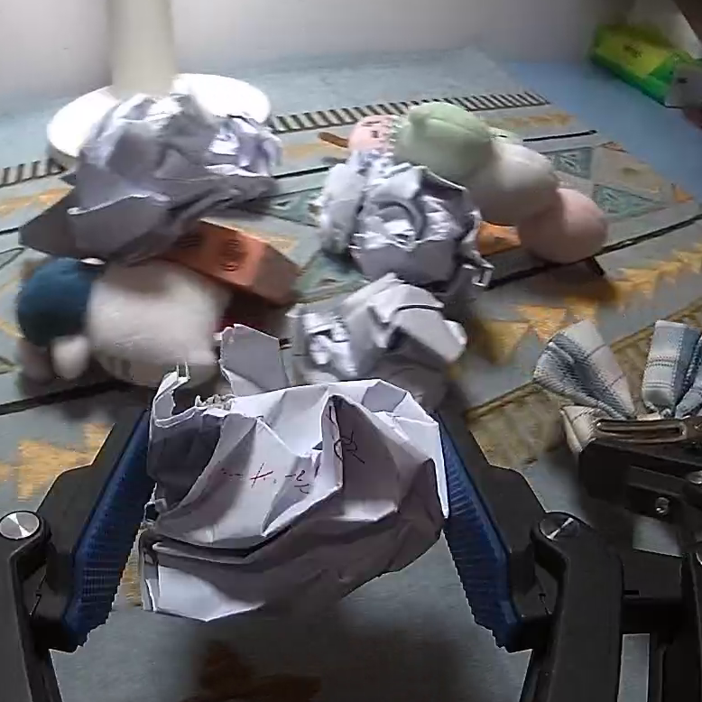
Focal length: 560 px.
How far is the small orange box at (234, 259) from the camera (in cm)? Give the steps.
Physical size ≈ 2.1 cm
Opposite edges: (225, 284), (246, 233)
Size in the image = sqrt((246 - 225)^2 + (284 - 233)^2) = 55 px
Depth = focal length * physical size / size in the image = 560 * 2.1 / 55 = 21.4 cm
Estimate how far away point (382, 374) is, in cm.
17.5
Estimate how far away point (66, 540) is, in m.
0.072
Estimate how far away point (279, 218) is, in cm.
29.2
